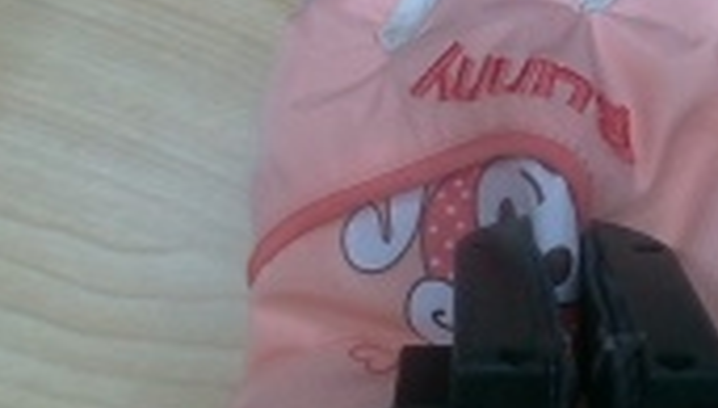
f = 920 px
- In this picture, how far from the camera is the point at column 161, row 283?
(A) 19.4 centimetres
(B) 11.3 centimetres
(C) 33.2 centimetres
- (A)
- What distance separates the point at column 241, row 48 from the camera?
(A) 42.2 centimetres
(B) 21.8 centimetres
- (B)
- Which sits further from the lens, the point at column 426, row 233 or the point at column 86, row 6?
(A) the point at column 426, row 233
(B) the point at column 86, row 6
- (B)
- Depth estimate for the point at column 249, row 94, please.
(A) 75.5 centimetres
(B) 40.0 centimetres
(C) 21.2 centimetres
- (C)
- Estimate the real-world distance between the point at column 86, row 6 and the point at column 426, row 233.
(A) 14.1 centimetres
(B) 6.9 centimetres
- (A)
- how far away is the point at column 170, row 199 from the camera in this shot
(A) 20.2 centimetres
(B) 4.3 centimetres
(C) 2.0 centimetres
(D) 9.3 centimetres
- (A)
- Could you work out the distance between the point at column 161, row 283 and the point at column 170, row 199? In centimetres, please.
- 1.9 centimetres.
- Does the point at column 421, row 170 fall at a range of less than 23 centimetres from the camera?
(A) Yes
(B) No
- (A)
